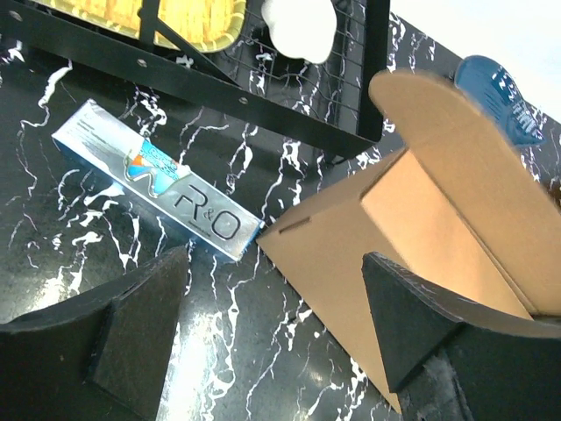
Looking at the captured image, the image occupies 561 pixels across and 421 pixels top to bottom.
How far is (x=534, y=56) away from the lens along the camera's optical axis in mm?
591

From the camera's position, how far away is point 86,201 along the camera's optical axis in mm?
310

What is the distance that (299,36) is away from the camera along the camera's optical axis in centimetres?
39.0

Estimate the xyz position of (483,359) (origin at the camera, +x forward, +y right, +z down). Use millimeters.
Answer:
(66, 39, 28)

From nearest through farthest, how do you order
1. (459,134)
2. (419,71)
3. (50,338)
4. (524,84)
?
(50,338) < (459,134) < (419,71) < (524,84)

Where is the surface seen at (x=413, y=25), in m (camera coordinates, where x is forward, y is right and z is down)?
(0.556, 0.216, -0.308)

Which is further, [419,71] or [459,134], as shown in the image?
[419,71]

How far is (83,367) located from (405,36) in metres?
0.615

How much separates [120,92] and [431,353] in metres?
0.362

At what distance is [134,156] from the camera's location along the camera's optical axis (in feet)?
0.974

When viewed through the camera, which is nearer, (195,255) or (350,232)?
(350,232)

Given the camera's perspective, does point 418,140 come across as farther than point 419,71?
No

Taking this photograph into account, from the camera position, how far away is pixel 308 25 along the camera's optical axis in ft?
1.274

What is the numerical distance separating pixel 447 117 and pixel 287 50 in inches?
10.28

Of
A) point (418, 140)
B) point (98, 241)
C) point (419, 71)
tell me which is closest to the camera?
point (418, 140)

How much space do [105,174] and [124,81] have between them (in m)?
0.115

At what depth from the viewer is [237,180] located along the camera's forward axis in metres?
0.374

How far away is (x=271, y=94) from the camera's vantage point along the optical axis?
0.415m

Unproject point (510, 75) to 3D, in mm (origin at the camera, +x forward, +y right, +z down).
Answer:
(579, 392, -236)

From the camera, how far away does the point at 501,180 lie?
19.5 centimetres

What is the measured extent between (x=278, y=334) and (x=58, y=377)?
30.9cm

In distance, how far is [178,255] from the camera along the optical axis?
0.440ft

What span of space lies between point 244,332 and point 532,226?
0.850 ft
